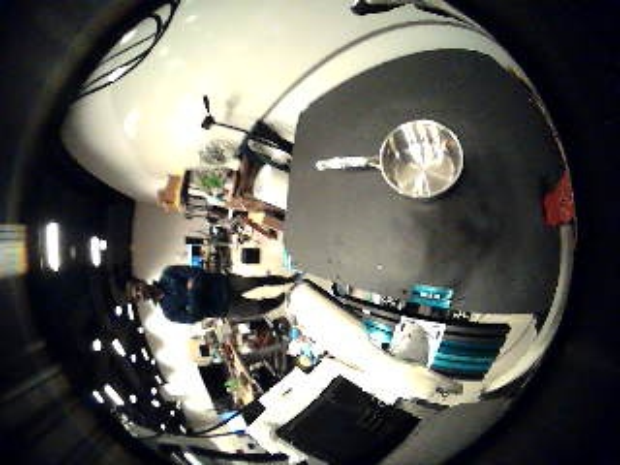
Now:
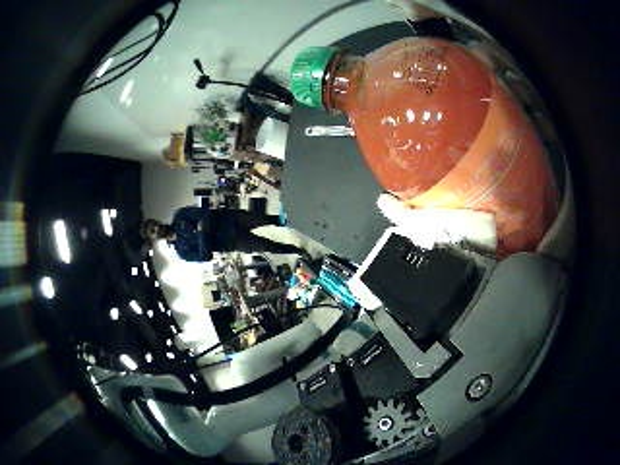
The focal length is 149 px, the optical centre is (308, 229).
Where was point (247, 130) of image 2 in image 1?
[244, 177]
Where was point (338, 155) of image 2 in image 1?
[348, 190]
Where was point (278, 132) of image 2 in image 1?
[275, 180]
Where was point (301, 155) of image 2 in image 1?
[307, 195]
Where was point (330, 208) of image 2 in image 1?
[346, 242]
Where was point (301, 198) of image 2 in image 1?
[310, 237]
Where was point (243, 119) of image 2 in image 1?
[241, 165]
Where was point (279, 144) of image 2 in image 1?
[278, 190]
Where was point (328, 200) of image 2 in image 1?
[342, 235]
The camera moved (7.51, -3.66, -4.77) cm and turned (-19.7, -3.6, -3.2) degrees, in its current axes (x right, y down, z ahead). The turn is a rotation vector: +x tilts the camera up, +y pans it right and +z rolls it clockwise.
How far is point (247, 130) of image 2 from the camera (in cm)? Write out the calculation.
Same point in image 1: (244, 177)
Lens distortion: too large to triangulate
Depth ≈ 111.0 cm
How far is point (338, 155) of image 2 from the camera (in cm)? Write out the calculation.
Same point in image 1: (348, 190)
Lens distortion: small
Without the rotation = (348, 190) rotated by (19.7, 3.6, 3.2) degrees = (370, 129)
Shift in x = 370 − 338 = 32 px
Pixels from centre = 370 − 308 = 62 px
Depth = (focal length × move right − pixels from centre × move ahead) ÷ shift = (149 × 7.51 − 62 × (-4.77)) ÷ 32 = (1118.99 − (-295.74)) ÷ 32 = 1414.73 ÷ 32 = 44.2 cm
